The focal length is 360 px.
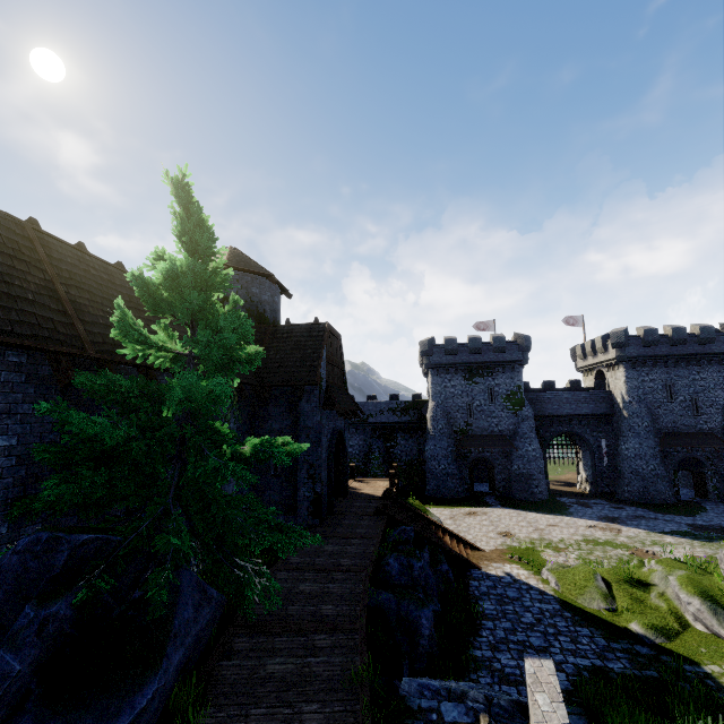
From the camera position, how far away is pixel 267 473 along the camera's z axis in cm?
1584

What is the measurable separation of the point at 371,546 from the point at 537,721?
26.8ft

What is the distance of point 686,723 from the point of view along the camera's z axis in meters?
6.99

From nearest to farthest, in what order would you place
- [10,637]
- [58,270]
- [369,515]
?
[10,637]
[58,270]
[369,515]

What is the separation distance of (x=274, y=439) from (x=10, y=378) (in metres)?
4.86

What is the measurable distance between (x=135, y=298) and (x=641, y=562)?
22.2 meters

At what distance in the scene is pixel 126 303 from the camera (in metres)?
10.0

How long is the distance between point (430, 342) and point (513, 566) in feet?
88.9

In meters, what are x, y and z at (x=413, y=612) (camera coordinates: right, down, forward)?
(1.29, 6.26, 9.04)

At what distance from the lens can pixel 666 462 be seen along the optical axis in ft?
118

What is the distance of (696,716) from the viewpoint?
295 inches

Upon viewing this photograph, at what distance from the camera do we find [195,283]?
268 inches

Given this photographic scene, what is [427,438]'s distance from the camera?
133ft

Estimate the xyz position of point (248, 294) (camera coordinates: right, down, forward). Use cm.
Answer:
(-574, -340, 1827)

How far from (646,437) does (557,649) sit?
34513 mm

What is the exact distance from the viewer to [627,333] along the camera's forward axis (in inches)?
1485

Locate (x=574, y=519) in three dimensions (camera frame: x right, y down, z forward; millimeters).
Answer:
(16837, 12526, 28734)

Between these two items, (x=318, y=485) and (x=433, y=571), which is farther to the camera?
(x=318, y=485)

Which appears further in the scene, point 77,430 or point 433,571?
point 433,571

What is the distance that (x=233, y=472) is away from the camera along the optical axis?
222 inches

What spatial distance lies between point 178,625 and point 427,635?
644 cm

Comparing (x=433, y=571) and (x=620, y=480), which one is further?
(x=620, y=480)

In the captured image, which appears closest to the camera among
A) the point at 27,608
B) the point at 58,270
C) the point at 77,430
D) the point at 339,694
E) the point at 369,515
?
the point at 27,608
